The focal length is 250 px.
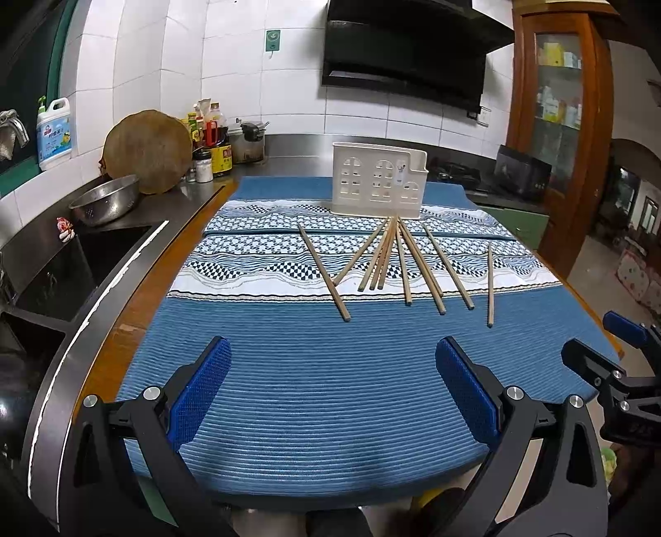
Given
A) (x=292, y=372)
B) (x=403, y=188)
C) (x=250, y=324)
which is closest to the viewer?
(x=292, y=372)

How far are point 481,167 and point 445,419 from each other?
158.4 cm

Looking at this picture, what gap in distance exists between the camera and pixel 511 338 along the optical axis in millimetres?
254

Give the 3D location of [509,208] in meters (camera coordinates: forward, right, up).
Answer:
(0.931, 0.793, 0.267)

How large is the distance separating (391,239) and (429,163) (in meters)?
1.090

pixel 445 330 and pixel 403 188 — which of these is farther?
pixel 403 188

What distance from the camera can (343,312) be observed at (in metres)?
0.281

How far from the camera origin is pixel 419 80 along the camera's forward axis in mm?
982

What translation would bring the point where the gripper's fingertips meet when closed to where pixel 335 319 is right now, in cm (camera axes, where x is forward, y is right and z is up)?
(14.9, 0.3, -2.3)

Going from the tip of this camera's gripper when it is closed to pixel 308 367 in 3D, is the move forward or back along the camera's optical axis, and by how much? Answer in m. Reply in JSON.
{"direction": "forward", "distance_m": 0.094}

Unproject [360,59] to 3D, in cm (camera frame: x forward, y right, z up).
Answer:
(90.8, 13.1, 98.9)

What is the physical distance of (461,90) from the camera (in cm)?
100.5

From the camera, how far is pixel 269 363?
0.225 meters

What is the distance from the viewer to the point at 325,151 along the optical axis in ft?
3.985

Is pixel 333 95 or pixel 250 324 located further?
pixel 333 95

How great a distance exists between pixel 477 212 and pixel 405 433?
0.612m

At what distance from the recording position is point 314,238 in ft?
1.398

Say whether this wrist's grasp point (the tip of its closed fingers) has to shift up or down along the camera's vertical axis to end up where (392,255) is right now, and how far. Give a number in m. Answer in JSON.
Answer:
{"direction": "up", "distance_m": 0.053}

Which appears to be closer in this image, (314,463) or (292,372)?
(314,463)

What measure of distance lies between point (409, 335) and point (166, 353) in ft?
0.860

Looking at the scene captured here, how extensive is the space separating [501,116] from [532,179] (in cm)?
56.8

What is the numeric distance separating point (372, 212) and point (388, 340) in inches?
12.32

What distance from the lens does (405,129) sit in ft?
3.925

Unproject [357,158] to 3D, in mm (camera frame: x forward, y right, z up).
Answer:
(445, 45, 203)

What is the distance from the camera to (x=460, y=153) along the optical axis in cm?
125.8

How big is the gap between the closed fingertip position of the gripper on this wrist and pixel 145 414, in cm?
9.8

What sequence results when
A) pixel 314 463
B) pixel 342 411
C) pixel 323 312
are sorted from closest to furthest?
1. pixel 314 463
2. pixel 342 411
3. pixel 323 312
